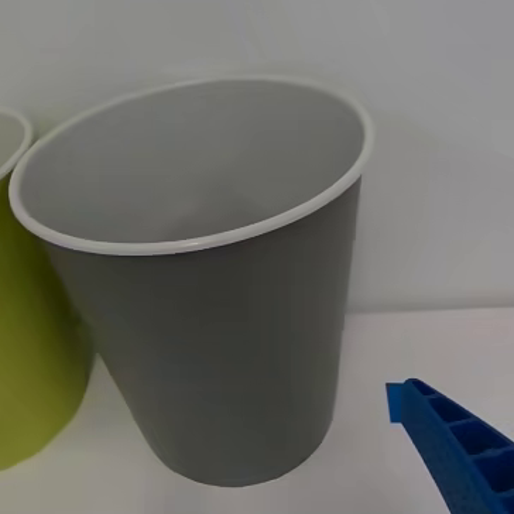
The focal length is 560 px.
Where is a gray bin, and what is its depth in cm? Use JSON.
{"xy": [226, 353], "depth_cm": 29.7}
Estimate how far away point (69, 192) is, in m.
0.361
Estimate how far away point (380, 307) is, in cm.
51.7
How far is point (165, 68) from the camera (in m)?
0.397
